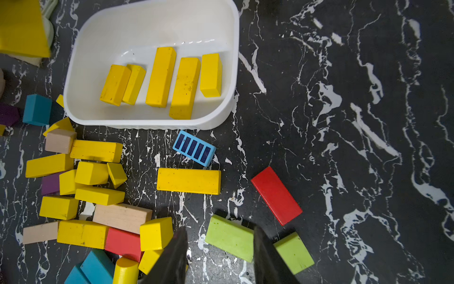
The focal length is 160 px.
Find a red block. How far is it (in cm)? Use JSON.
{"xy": [286, 209], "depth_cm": 18.6}
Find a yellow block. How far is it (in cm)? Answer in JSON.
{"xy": [166, 54], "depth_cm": 25.4}
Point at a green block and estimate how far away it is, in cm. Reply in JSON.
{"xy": [230, 237], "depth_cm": 19.4}
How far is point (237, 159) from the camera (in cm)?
22.2
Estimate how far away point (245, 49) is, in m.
0.247
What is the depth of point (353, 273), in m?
0.175
